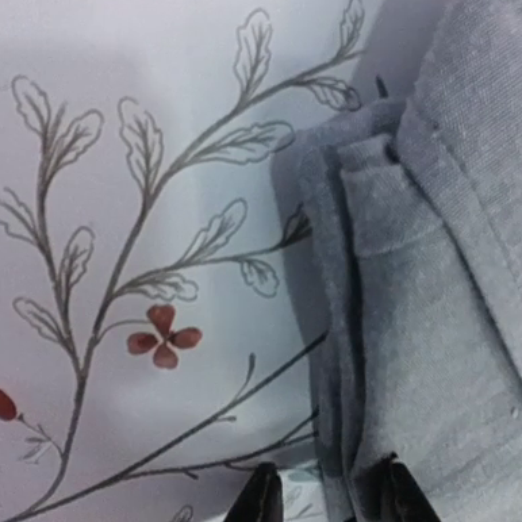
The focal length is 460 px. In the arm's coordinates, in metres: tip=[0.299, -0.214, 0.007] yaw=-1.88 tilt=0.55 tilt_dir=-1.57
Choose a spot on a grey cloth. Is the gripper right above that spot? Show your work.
Grey cloth: at (510, 218)
Going straight down, the gripper lands at: (331, 480)
Error right in the picture ≈ 0.026 m
Error up in the picture ≈ 0.060 m
Picture right, in the arm's axes = (cos(yaw), sin(yaw)) = (cos(-1.88), sin(-1.88)) = (-0.304, -0.953)
Picture up, in the arm's axes = (-sin(yaw), cos(yaw)) = (0.953, -0.304)
Move = error right × picture right + error up × picture up = 0.026 × (-0.304, -0.953) + 0.060 × (0.953, -0.304) = (0.049, -0.043) m
Target = tip + move = (0.299, -0.214) + (0.049, -0.043) = (0.348, -0.257) m
Distance to move = √(0.049² + (-0.043)²) = 0.065 m
Lined up (within 0.02 m)? 0.065 ≥ 0.02, so no
